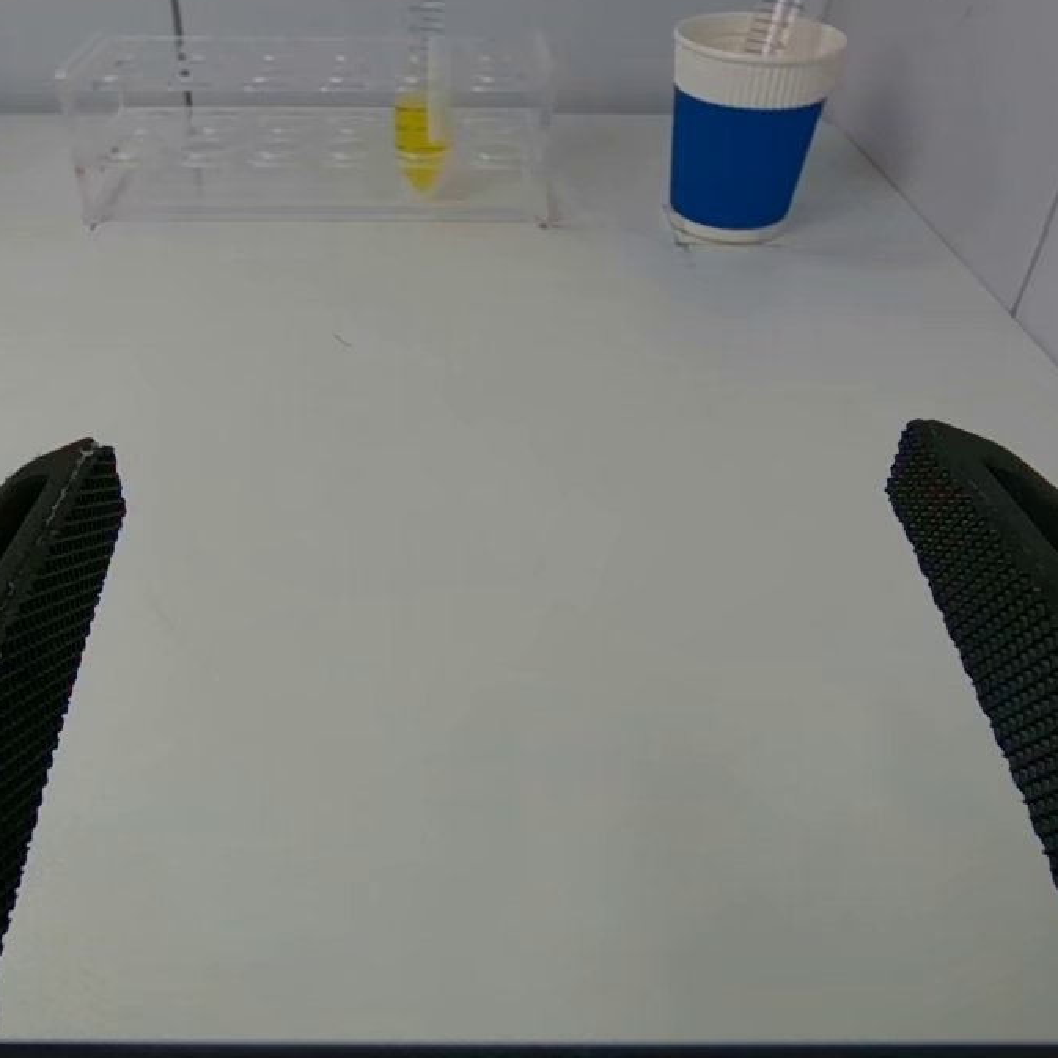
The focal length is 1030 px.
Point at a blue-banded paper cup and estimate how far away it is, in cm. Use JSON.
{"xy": [752, 96], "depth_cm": 45.0}
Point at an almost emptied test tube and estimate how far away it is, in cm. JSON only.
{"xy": [415, 124], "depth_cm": 49.9}
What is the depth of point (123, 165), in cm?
52.3
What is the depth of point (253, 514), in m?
0.340
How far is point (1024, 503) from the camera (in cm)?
10.5
